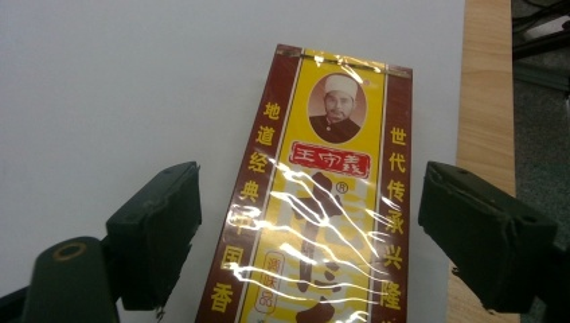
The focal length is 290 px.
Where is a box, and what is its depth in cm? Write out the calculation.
Pixel: (309, 265)
Edges: (236, 183), (409, 189)
Size in the image = √((409 − 236)² + (189 − 183)²) = 173 px
Actual size ≈ 5.6 cm
Distance = focal length × actual size / size in the image = 290 × 5.6 / 173 = 9.4 cm
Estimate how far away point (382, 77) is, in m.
0.120
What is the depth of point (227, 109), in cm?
13.8
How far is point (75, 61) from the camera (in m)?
0.149
